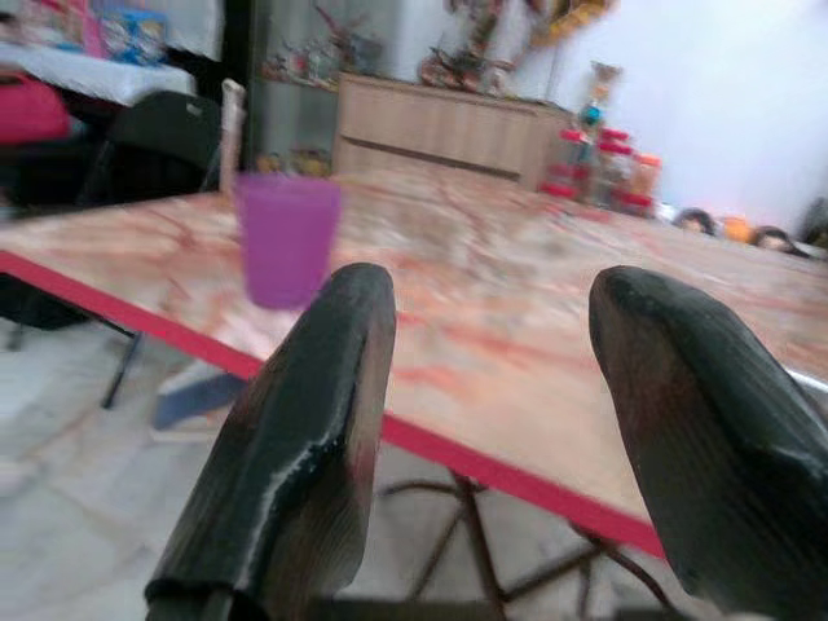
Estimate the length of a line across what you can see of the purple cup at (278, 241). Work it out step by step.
Actual span ~ 6.0 cm
Edges: (241, 241), (333, 241)
Span in the image = 333 - 241 = 92 px
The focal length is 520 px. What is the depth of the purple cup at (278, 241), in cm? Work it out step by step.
Distance = focal length * actual span / span in the image = 520 * 6.0 / 92 = 33.9 cm
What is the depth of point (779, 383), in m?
0.061
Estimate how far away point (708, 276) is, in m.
0.670
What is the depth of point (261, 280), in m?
0.351
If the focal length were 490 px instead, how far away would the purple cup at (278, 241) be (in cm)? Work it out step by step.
Distance = focal length * actual span / span in the image = 490 * 6.0 / 92 = 32.0 cm
